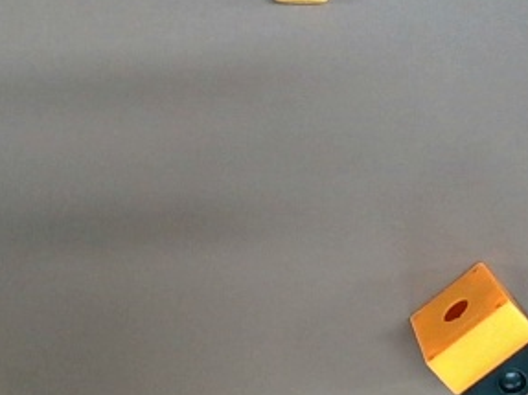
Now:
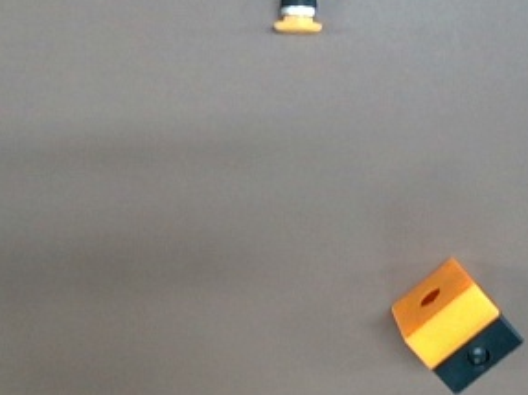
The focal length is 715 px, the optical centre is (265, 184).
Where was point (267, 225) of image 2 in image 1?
[268, 226]
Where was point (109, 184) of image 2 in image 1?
[86, 182]
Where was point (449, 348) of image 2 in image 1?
[479, 371]
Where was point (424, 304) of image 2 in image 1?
[448, 318]
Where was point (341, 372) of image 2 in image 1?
[353, 387]
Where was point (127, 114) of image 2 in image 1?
[104, 102]
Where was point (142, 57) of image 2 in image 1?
[119, 35]
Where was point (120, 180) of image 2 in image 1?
[98, 177]
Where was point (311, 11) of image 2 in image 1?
out of view
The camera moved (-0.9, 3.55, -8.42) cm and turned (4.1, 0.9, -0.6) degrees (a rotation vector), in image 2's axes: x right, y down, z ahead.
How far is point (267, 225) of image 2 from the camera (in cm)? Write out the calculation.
Same point in image 1: (268, 226)
Lens distortion: small
Corrected for the turn = (268, 226) rotated by (-4.1, -0.9, 0.6) degrees = (256, 278)
Disparity in y = 278 − 225 = 53 px
Pixels from centre = 278 − 184 = 94 px
Depth = (focal length × move down − pixels from centre × move ahead) ÷ disparity = (715 × 3.55 − 94 × (-8.42)) ÷ 53 = (2538.25 − (-791.48)) ÷ 53 = 3329.73 ÷ 53 = 62.8 cm
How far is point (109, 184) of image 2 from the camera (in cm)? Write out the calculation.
Same point in image 1: (86, 182)
Lens distortion: small
Corrected for the turn = (86, 182) rotated by (-4.1, -0.9, 0.6) degrees = (73, 231)
Disparity in y = 231 − 184 = 47 px
Pixels from centre = 231 − 184 = 47 px
Depth = (focal length × move down − pixels from centre × move ahead) ÷ disparity = (715 × 3.55 − 47 × (-8.42)) ÷ 47 = (2538.25 − (-395.74)) ÷ 47 = 2933.99 ÷ 47 = 62.4 cm
